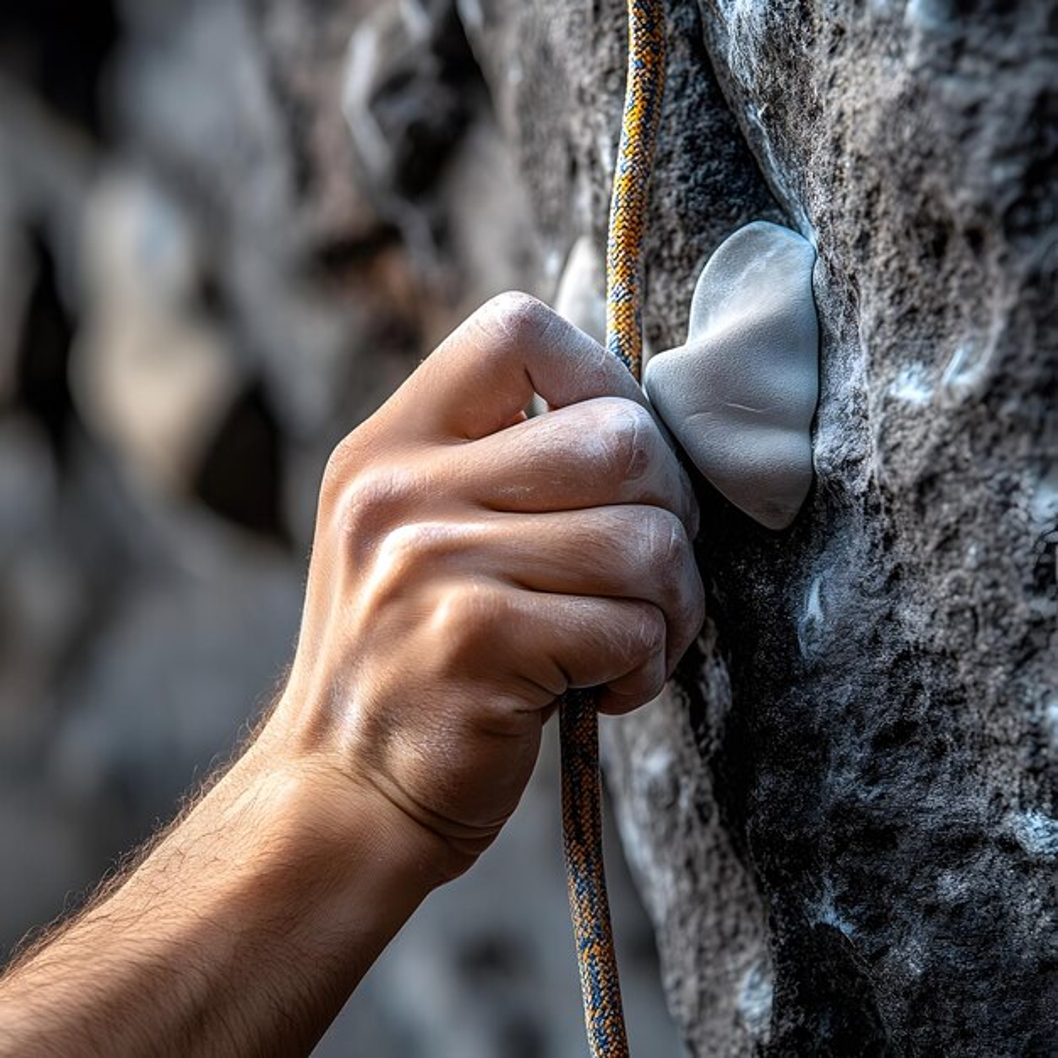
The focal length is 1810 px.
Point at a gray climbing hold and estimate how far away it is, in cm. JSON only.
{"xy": [749, 374], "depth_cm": 45.1}
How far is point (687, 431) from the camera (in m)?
0.46
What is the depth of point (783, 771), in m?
0.48
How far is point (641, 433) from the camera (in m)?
0.43
